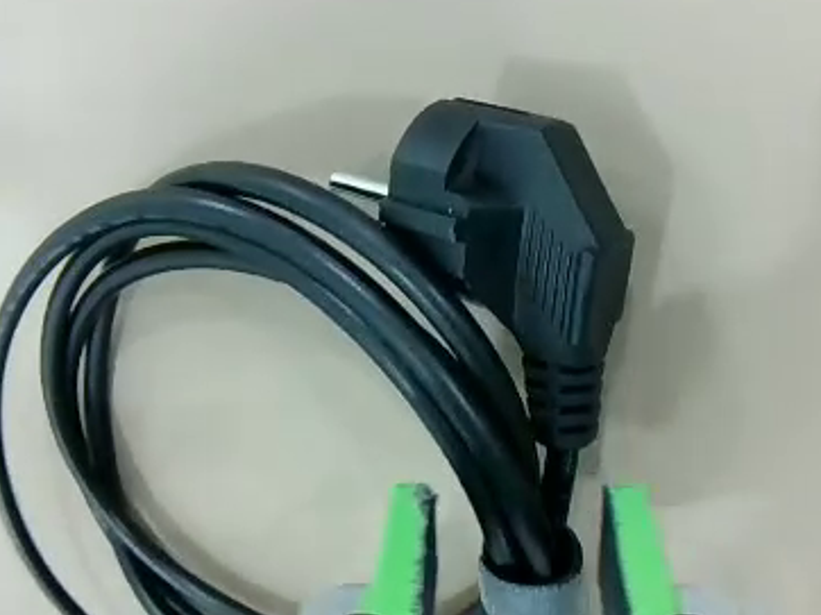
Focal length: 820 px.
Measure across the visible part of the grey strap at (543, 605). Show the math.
Physical span: about 2.0 cm
Edge pixels: (481, 599), (583, 609)
Span in pixels = sqrt((583 - 481)^2 + (609 - 599)^2) = 102 px
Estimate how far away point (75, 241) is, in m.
0.162
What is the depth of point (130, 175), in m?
0.186
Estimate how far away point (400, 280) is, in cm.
13.8
